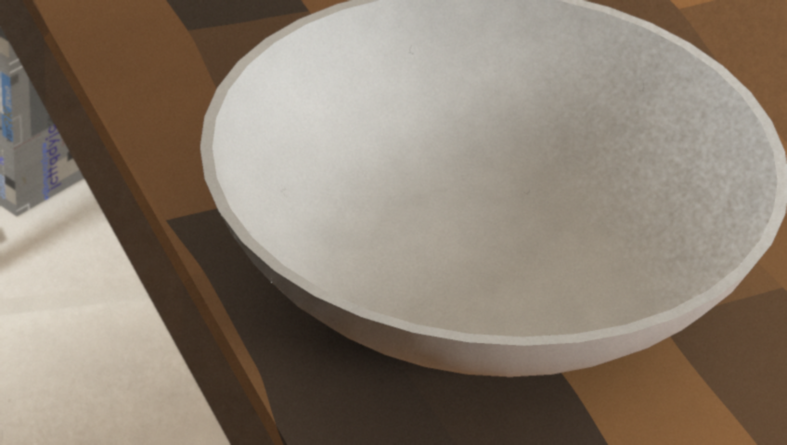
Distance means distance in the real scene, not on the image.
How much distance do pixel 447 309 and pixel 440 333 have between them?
2.40 inches

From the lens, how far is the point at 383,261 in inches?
26.35

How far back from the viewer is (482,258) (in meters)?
0.673

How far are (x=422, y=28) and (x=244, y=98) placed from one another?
0.204ft

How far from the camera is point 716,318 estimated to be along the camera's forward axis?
665 mm

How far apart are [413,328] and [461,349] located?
0.49 inches

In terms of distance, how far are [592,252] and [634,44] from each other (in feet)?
0.203

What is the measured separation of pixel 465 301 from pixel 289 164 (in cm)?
6.2

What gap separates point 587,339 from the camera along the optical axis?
596 millimetres

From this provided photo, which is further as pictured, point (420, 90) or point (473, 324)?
point (420, 90)

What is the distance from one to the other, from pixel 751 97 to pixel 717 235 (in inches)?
1.56

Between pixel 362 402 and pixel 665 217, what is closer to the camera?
pixel 362 402

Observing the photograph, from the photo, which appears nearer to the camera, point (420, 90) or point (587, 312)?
point (587, 312)

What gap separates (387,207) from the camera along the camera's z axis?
2.254ft

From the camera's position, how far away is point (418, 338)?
1.960 ft

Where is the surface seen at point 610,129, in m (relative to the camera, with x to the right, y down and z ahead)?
(0.059, -0.025, 0.701)

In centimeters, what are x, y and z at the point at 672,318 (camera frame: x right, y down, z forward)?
(6.5, 2.2, 60.4)

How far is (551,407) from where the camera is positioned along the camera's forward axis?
63.6 centimetres

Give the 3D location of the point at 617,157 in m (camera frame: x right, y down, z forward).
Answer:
(0.060, -0.018, 0.697)

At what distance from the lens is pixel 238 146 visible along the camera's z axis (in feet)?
2.177

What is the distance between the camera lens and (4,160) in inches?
76.55
